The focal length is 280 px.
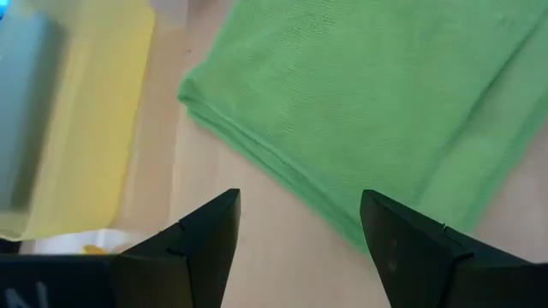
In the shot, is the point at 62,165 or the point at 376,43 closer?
the point at 376,43

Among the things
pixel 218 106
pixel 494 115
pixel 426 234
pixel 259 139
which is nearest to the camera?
pixel 426 234

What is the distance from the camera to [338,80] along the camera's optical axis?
18.0cm

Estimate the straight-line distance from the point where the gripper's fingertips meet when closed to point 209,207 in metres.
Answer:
0.039

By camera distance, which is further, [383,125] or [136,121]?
[136,121]

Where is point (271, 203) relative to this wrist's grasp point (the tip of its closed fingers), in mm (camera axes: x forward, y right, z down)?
(74, -13, 12)

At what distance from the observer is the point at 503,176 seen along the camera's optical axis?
131mm

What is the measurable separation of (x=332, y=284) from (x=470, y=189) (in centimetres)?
8.7

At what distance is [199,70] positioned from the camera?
245 mm

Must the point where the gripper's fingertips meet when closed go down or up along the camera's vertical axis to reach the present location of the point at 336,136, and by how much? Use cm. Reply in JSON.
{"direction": "up", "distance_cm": 3.2}

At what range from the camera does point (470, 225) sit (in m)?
0.133

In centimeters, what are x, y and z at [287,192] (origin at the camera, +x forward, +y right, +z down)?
(18.1, 0.7, 2.3)

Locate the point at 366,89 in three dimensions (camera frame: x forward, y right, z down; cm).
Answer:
(17.1, 5.5, -4.2)

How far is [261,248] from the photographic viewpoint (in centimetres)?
18.0

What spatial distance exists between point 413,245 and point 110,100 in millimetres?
262

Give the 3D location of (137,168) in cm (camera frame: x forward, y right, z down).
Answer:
(25.3, -12.8, 1.0)

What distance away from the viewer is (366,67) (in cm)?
17.4

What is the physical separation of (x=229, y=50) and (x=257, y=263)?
17.0cm

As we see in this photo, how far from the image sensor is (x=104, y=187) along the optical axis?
0.780 ft

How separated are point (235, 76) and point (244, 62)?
1.4cm

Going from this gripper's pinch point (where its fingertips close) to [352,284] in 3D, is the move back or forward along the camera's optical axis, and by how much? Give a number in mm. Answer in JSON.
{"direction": "forward", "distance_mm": 41}

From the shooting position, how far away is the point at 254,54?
0.219 m

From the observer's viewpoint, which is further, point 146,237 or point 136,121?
point 136,121

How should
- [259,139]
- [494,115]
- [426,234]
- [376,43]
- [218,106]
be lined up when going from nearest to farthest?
[426,234] → [494,115] → [376,43] → [259,139] → [218,106]

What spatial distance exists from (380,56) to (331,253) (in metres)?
0.124

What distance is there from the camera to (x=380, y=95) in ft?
0.544

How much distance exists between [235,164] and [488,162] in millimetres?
151
